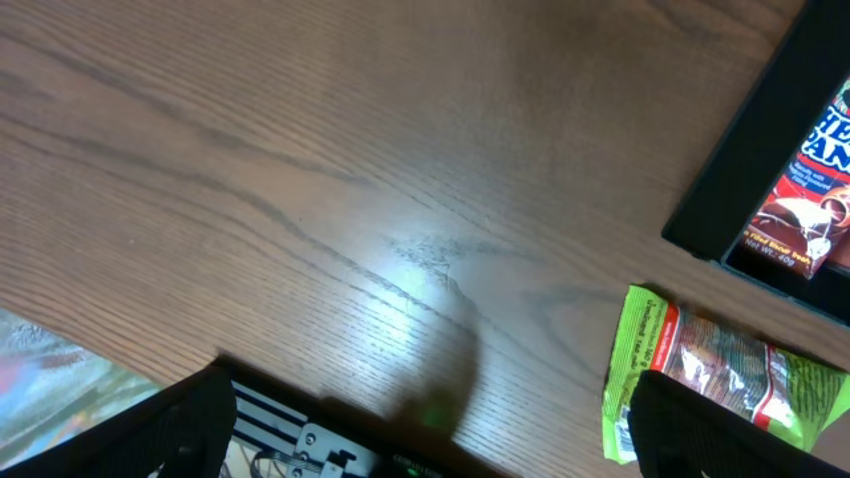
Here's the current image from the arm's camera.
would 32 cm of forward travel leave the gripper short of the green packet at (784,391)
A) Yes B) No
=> B) No
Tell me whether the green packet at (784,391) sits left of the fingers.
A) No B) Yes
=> A) No
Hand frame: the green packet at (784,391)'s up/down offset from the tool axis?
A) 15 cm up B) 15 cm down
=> B) 15 cm down
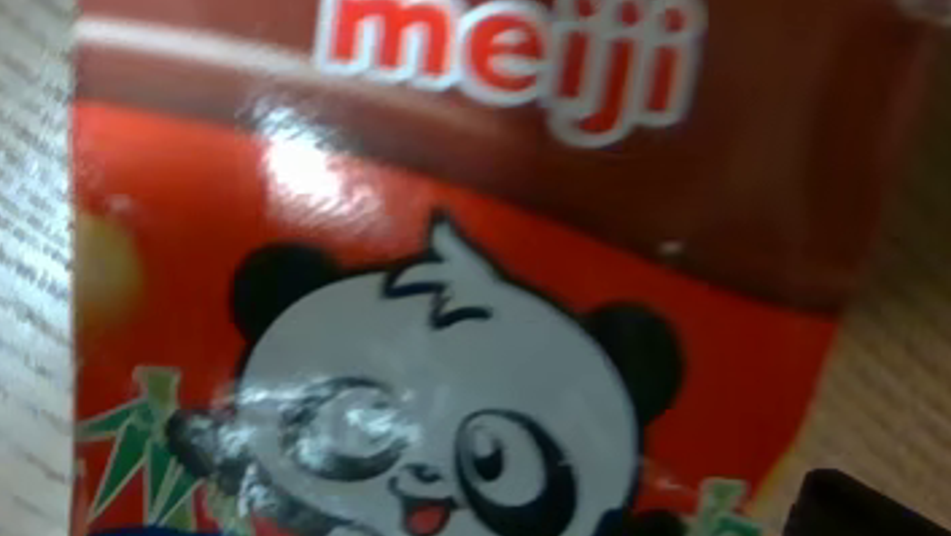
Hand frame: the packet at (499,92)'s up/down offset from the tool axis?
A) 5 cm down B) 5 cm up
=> B) 5 cm up
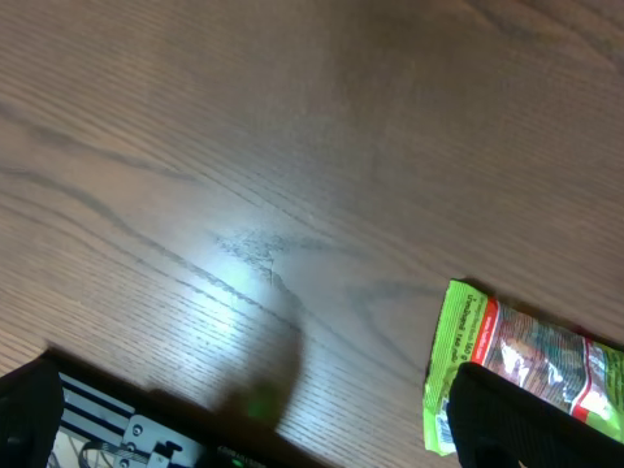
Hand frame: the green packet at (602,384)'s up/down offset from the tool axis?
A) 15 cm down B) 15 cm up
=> A) 15 cm down
